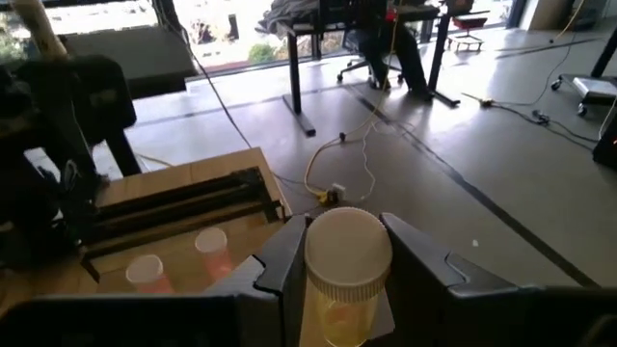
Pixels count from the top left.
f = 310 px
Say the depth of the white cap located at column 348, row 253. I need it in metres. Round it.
approx. 0.09 m
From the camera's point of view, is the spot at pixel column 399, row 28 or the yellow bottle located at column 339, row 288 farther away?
the spot at pixel column 399, row 28
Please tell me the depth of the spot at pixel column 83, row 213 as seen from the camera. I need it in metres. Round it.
approx. 0.54 m
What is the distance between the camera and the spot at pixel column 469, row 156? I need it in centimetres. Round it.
approx. 216 cm
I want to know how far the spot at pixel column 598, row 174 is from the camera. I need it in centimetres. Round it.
approx. 196 cm
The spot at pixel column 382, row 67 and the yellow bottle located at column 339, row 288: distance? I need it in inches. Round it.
approx. 123 in
